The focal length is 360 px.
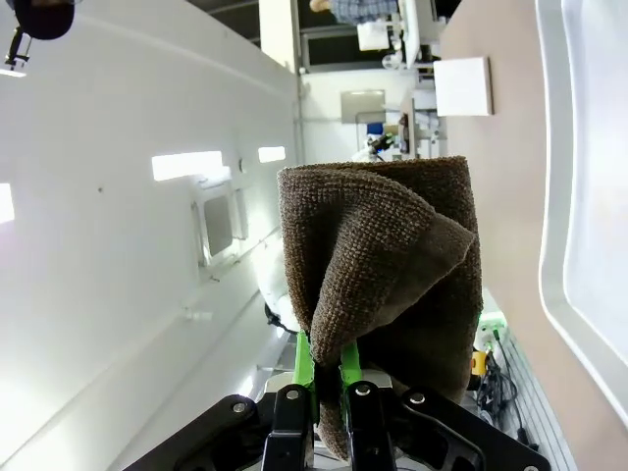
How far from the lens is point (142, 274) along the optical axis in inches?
86.76

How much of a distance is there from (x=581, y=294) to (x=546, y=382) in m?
0.14

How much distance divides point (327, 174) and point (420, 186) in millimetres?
35

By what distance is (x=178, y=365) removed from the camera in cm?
249.3

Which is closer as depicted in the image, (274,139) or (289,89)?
(274,139)

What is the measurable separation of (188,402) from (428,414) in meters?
2.93

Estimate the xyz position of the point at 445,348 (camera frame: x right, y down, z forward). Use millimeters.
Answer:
(56, 45, 140)

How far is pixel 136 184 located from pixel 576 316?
7.870 feet

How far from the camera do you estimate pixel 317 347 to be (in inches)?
4.73

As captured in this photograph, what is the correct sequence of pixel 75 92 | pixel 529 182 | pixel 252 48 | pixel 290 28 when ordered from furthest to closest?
pixel 290 28 > pixel 252 48 > pixel 75 92 > pixel 529 182

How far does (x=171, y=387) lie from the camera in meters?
2.36

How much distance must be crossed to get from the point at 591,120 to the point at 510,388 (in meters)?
0.75

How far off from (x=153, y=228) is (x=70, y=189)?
0.79 metres

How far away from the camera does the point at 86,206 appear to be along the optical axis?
1.72m

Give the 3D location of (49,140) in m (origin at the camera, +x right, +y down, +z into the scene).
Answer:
(-1.347, -0.517, 1.428)

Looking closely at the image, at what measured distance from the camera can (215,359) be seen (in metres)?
3.04

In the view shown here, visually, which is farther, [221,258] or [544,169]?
[221,258]

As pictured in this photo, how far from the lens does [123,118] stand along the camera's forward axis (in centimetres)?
197.8

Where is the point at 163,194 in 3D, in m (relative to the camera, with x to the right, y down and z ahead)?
(-1.091, -0.344, 2.449)

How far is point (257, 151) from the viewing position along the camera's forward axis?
13.689ft

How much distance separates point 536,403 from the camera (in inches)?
23.53

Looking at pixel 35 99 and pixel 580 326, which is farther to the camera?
pixel 35 99

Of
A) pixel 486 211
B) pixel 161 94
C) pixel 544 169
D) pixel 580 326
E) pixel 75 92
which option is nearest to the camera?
pixel 580 326
